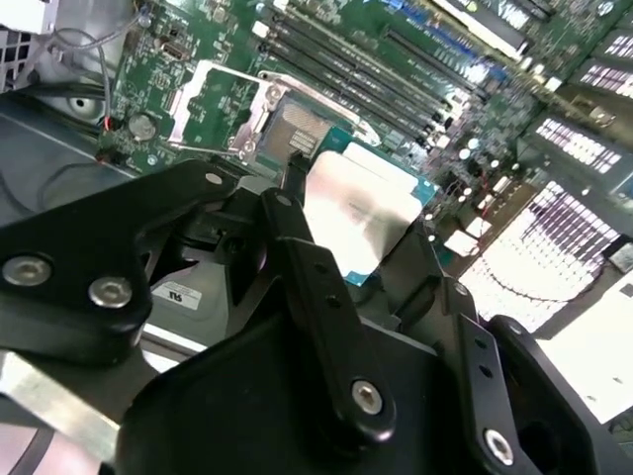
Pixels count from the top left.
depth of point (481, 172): 31 centimetres
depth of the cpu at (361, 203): 15 centimetres
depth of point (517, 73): 23 centimetres
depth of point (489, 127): 29 centimetres
